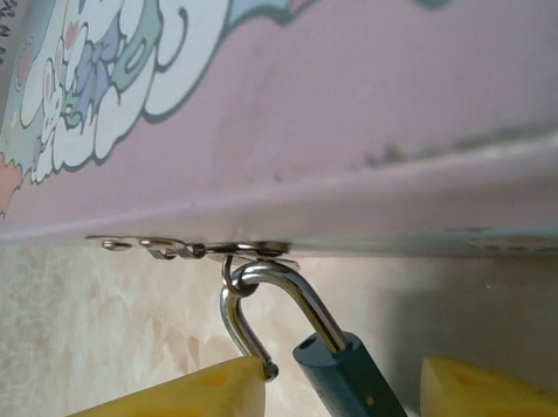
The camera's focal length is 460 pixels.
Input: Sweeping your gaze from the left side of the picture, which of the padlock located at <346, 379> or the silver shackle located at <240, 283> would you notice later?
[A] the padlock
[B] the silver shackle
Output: A
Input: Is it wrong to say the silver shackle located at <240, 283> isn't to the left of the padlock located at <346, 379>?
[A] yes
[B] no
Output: A
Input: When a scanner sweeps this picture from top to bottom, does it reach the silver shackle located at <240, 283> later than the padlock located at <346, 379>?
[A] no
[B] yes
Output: A
